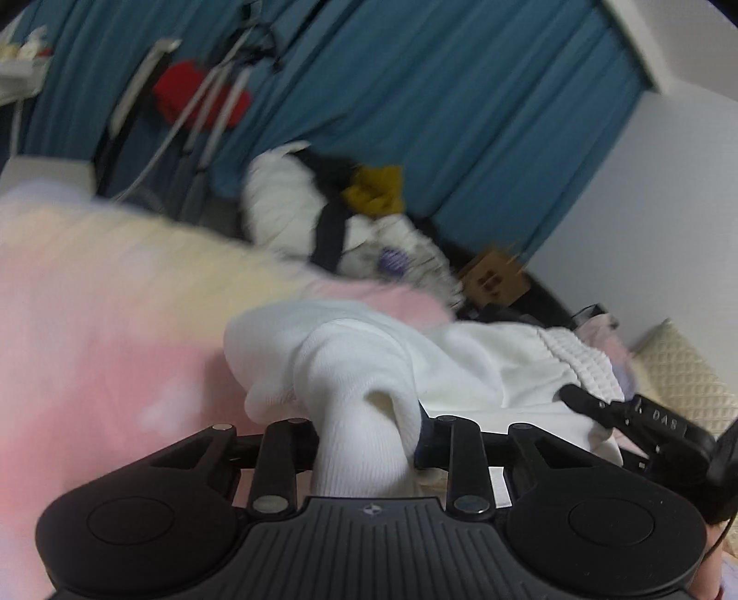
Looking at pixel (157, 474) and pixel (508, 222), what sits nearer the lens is pixel (157, 474).
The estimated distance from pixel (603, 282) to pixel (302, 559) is 1.92 m.
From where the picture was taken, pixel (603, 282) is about 1.51 m away.
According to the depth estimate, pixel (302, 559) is 0.05 m from the camera.
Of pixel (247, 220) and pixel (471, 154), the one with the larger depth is pixel (471, 154).
